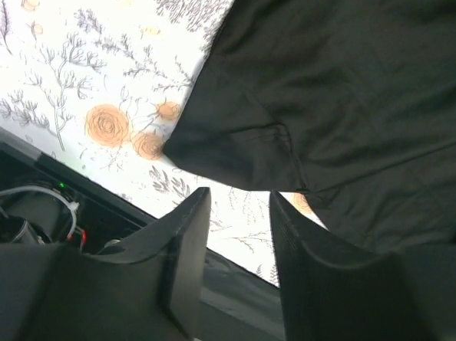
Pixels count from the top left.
sideways alignment to the black cloth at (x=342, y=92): 9.9 cm right
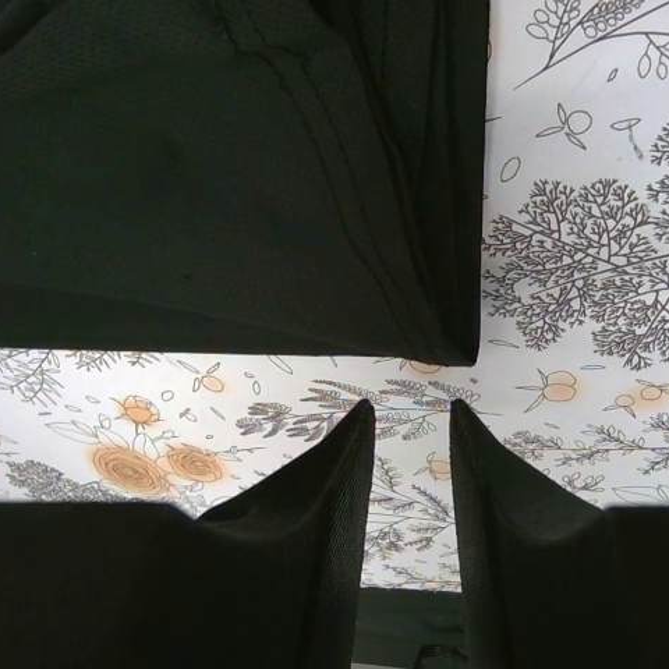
sideways alignment to the black cloth at (x=206, y=174): 4.9 cm left
